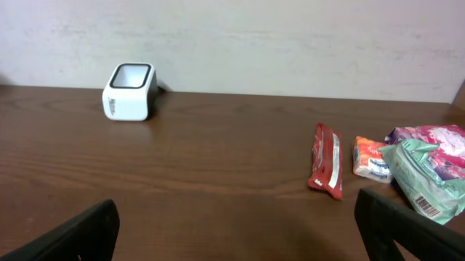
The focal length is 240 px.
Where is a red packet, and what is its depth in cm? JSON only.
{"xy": [325, 180], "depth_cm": 32.0}
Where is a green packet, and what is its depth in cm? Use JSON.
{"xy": [434, 194], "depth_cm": 27.1}
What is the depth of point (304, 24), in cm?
52.5
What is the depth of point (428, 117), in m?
0.537
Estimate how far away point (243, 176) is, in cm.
35.5
